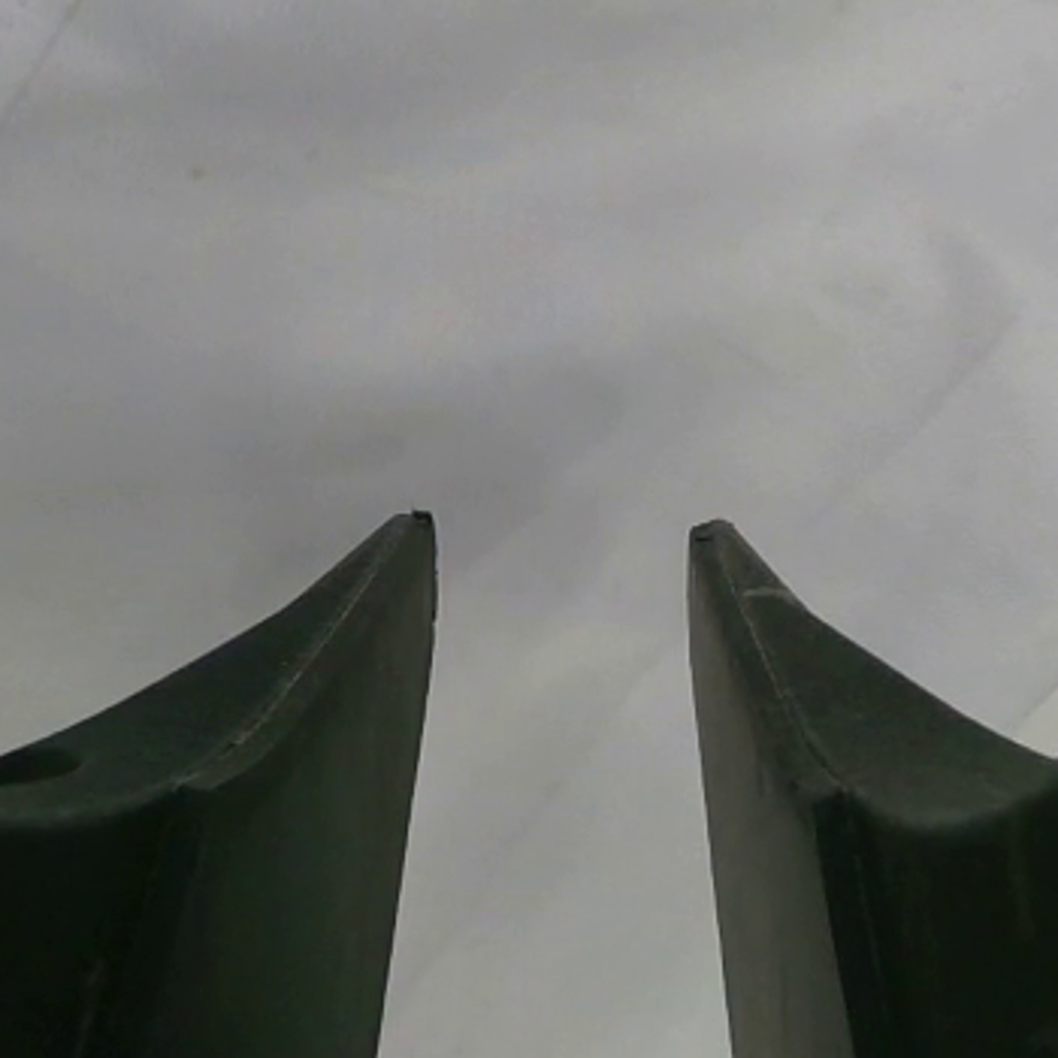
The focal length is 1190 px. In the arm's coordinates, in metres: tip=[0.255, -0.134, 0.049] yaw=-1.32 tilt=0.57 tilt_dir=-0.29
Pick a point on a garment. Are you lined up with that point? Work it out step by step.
Garment: at (243, 107)
Where the gripper would land: (494, 433)
Gap right in the picture ≈ -0.031 m
Gap up in the picture ≈ 0.051 m
Picture right, in the arm's axes = (cos(yaw), sin(yaw)) = (cos(-1.32), sin(-1.32)) = (0.248, -0.969)
Picture up, in the arm's axes = (-sin(yaw), cos(yaw)) = (0.969, 0.248)
Move = gap right × picture right + gap up × picture up = -0.031 × (0.248, -0.969) + 0.051 × (0.969, 0.248) = (0.042, 0.043) m
Target = tip + move = (0.255, -0.134) + (0.042, 0.043) = (0.297, -0.091) m
Length of the move = √(0.042² + 0.043²) = 0.060 m
Lined up (within 0.02 m)? 0.060 ≥ 0.02, so no
